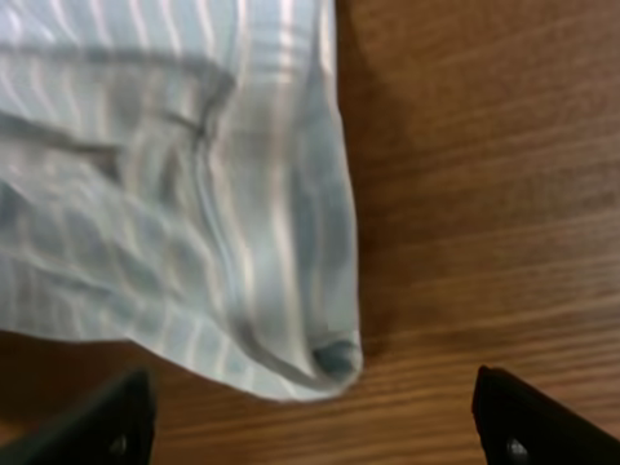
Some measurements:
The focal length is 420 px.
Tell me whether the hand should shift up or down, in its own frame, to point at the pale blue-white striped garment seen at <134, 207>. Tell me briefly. Move up.
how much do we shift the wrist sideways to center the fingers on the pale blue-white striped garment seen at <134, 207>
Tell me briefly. Roughly 6 centimetres left.
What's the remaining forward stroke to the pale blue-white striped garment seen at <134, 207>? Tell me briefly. I'd say 5 centimetres.
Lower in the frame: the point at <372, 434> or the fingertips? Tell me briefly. In the frame, the point at <372, 434> appears lower than the fingertips.
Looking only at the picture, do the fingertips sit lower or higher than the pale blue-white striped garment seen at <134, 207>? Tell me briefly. The fingertips are lower in the picture.
